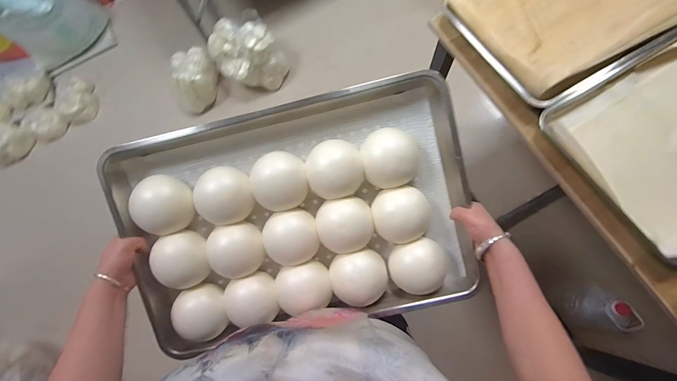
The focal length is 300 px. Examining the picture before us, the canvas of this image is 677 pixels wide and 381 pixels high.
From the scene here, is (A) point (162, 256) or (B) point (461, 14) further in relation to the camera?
(B) point (461, 14)

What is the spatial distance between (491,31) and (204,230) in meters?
0.807

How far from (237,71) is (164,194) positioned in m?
1.197

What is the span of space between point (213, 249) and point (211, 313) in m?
0.120

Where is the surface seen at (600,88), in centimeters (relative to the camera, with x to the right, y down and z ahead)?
(63.0, -24.5, 71.2)

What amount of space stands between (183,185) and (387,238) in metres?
0.373

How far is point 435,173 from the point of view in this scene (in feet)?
1.766

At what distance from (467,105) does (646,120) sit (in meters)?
0.876

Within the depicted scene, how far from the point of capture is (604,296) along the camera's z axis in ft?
3.304

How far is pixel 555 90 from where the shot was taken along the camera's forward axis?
69.3 cm

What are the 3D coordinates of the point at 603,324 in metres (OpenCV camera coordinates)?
(0.993, 0.500, 1.111)

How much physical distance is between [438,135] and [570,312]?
119.9 centimetres

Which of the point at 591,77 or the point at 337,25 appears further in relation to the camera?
the point at 337,25

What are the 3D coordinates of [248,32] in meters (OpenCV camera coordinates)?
(-0.437, -0.769, 1.444)

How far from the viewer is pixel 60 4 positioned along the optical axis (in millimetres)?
1624

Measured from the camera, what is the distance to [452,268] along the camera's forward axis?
54.8 centimetres

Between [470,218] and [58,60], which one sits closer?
[470,218]

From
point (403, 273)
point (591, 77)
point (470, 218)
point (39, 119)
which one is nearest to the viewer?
point (470, 218)

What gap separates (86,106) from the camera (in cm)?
173.9

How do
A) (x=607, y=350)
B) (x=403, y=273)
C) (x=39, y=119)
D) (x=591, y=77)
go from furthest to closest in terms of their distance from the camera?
(x=39, y=119)
(x=607, y=350)
(x=591, y=77)
(x=403, y=273)

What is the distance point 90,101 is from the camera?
1734 mm

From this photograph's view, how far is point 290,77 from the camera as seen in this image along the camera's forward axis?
5.644 ft

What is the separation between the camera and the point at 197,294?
537 millimetres
